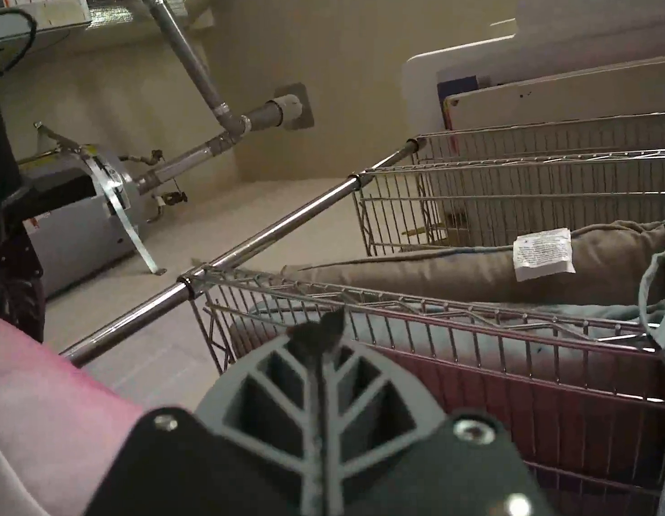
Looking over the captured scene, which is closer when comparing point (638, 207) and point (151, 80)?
point (638, 207)

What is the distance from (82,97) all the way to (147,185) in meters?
0.675

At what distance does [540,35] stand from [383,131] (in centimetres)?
170.6

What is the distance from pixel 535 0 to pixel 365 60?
1.671 meters

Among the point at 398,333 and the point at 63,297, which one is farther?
the point at 63,297

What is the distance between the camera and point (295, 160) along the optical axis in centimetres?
295.2

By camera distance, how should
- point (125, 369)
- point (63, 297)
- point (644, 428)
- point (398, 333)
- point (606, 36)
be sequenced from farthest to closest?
point (63, 297), point (125, 369), point (606, 36), point (398, 333), point (644, 428)

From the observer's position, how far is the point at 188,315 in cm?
166.9

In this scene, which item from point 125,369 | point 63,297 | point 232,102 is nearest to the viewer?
point 125,369

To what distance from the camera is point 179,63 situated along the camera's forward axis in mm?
2796

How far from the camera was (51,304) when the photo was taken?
6.417ft

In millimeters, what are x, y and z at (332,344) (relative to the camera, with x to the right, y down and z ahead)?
(0, 21, 110)

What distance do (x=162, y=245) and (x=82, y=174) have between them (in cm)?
224.1

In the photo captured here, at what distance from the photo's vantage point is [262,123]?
2568mm

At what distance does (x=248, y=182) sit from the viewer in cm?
325.2

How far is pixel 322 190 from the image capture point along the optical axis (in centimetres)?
267.4

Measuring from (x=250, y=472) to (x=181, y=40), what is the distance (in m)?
2.461

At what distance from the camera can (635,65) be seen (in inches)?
26.16

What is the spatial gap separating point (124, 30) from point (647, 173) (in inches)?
96.29

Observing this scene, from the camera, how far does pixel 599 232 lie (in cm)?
41.8

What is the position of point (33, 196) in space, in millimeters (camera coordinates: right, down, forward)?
(-182, -35, 247)

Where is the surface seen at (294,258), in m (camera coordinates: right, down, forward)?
(-0.156, 0.003, 1.852)

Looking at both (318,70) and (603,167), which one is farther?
(318,70)
